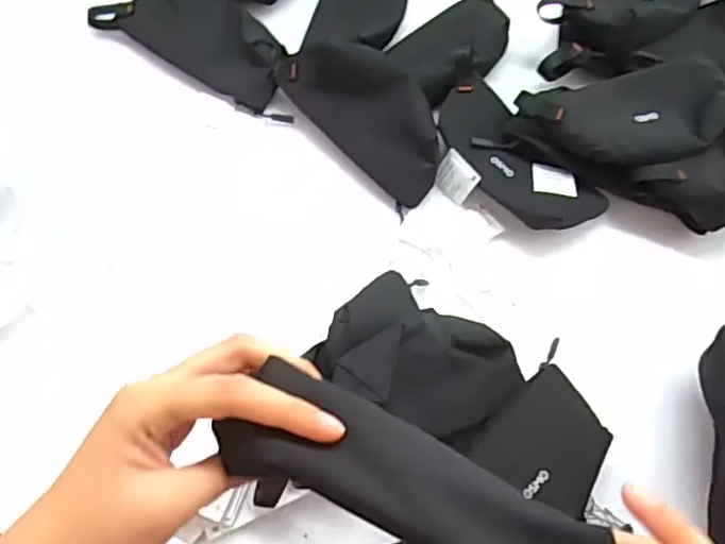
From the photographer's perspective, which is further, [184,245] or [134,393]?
[184,245]

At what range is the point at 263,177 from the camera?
0.68m

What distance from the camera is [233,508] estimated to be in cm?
52.7

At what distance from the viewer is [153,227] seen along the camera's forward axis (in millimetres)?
658

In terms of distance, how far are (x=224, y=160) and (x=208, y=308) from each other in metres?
0.16

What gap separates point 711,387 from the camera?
531 mm

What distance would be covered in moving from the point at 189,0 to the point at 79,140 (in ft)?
0.66

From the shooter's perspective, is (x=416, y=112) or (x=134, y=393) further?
(x=416, y=112)

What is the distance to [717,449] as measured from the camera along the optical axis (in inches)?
21.25

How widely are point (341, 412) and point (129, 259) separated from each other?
1.460 feet

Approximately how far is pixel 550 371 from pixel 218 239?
34.5 centimetres

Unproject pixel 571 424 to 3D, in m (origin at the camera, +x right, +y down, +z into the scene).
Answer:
(0.178, 0.130, 0.557)

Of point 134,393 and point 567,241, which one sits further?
point 567,241

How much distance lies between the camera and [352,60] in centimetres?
66.6

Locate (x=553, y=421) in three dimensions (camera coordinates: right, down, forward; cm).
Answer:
(16.3, 12.8, 55.8)

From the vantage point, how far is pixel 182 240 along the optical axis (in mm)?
659

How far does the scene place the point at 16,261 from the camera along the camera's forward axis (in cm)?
61.4

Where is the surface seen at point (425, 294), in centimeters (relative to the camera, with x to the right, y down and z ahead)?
(6.0, 2.2, 62.3)

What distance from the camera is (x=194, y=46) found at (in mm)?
712

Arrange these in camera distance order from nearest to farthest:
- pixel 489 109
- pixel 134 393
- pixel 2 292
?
pixel 134 393 < pixel 2 292 < pixel 489 109

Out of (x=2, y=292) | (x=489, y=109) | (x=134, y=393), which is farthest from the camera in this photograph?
(x=489, y=109)

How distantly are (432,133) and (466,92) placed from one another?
0.243 feet

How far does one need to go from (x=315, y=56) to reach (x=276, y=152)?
0.11m
